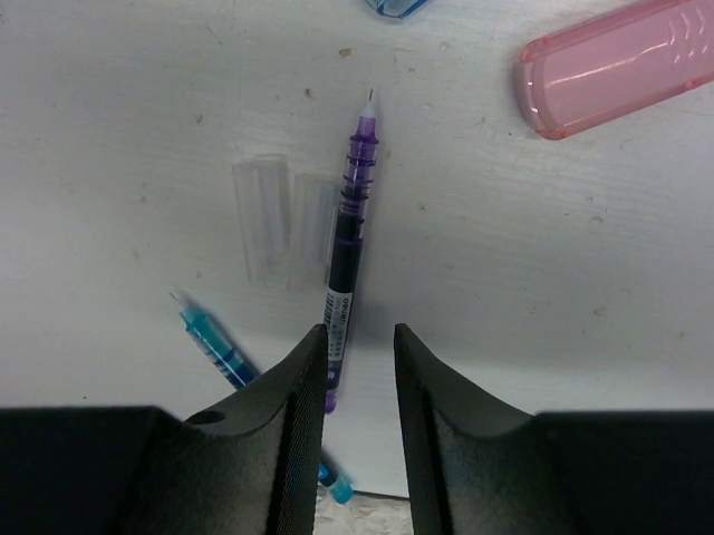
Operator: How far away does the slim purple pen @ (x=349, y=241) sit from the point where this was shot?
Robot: 14.4 centimeters.
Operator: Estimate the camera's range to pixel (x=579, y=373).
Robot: 16.9 centimeters.
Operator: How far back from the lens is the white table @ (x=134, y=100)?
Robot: 13.5 centimeters.
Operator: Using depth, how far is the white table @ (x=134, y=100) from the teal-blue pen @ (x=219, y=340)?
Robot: 8.8 centimeters.
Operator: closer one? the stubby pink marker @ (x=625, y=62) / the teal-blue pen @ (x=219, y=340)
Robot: The stubby pink marker.
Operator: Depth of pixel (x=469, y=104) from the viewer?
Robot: 12.9 centimeters.
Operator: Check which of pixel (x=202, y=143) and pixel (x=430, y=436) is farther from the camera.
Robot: Pixel (x=202, y=143).
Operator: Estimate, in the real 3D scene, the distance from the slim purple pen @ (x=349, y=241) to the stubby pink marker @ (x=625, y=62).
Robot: 8.9 centimeters.
